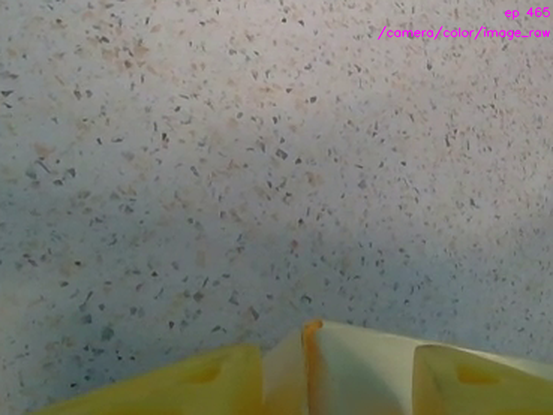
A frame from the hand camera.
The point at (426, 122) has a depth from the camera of 26.1 centimeters.
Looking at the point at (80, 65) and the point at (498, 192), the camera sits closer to the point at (80, 65).
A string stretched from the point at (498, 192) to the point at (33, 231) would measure 21.7 centimeters.
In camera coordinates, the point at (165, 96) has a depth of 18.7 centimeters.
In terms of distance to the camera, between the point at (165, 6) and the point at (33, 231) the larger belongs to the point at (165, 6).
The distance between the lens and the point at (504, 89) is 30.4 centimeters.
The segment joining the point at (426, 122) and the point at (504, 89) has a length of 7.4 centimeters.
